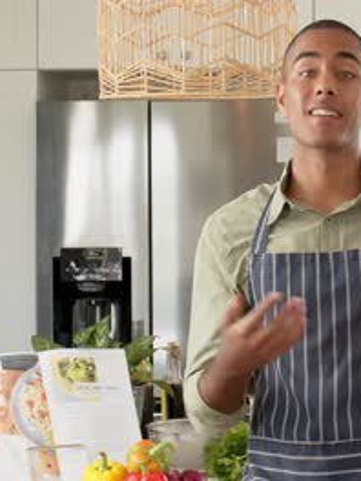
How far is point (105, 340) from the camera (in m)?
2.680
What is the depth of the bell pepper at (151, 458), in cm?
212.9
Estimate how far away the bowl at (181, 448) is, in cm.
252.2
